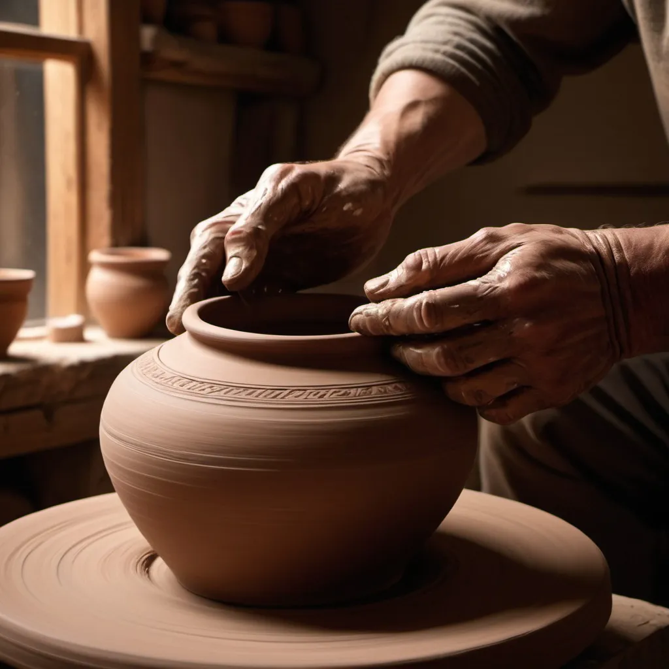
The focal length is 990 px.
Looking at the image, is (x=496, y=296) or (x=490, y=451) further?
(x=490, y=451)

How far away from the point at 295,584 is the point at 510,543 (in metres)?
0.34

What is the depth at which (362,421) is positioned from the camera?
111cm

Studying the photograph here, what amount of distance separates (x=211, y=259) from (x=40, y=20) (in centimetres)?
181

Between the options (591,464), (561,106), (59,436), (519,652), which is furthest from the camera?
(561,106)

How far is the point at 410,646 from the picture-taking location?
1052 mm

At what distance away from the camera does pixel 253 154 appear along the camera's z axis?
350 cm

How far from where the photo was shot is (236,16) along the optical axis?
3268 mm

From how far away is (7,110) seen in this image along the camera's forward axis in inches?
111

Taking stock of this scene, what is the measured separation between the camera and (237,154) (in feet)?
11.5

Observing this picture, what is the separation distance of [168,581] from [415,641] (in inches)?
13.8

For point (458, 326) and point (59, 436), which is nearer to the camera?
point (458, 326)

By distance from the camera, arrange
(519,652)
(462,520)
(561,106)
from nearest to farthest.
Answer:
(519,652) < (462,520) < (561,106)

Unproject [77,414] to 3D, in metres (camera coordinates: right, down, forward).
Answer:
(-0.67, 0.21, 2.60)

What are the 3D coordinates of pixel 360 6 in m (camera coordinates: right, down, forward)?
(0.09, -1.11, 3.36)

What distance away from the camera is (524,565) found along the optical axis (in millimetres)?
1279

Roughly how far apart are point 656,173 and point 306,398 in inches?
81.4

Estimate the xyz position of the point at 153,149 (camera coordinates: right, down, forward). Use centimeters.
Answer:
(-58, -59, 318)

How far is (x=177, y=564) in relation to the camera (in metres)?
1.19

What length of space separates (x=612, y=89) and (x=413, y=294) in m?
2.03

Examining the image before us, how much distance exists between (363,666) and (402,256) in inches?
100

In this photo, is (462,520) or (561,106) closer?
(462,520)

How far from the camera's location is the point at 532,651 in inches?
42.9
